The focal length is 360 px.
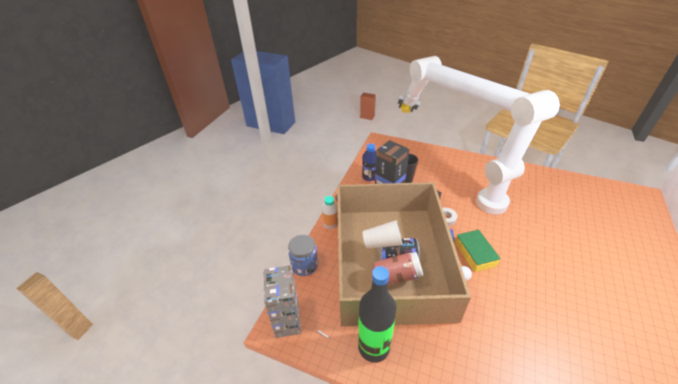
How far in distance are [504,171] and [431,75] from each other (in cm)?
40.3

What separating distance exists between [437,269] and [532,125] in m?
0.46

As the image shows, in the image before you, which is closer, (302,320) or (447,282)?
(302,320)

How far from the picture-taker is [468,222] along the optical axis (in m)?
1.15

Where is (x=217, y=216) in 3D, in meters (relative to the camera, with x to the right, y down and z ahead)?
(-0.801, 0.160, 2.365)

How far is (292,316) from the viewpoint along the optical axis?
2.720 feet

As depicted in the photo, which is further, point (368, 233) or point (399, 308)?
point (368, 233)

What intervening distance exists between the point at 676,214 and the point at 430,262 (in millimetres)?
802

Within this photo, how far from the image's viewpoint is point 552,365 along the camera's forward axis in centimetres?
82.2

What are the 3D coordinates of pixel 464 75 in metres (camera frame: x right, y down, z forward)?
(0.386, -0.356, 1.104)

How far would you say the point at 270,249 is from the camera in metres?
2.15

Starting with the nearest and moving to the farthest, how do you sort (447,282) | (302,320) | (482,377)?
(482,377) < (302,320) < (447,282)

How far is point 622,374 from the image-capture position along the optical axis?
80.4 centimetres

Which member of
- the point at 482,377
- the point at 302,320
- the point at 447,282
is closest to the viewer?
the point at 482,377

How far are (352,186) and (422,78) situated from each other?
18.36 inches

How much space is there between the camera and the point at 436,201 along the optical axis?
1062 mm

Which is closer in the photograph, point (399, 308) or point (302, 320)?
point (399, 308)

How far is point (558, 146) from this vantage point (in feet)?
6.79

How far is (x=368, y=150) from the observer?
1.24 metres

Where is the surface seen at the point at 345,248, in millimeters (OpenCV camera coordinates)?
(20, 169, 1081)

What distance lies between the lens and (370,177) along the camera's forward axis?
4.250 ft

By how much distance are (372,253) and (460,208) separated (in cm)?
35.5

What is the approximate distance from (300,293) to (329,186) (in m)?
1.62
